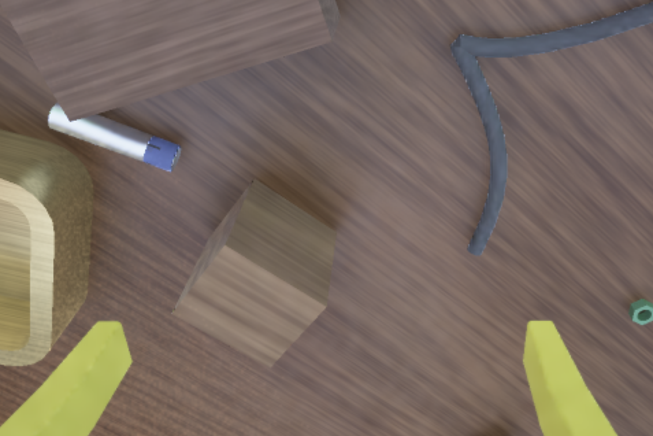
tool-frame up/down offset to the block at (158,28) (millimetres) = 46 up
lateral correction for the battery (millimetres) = 86 to the left
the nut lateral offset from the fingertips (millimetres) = 124 to the right
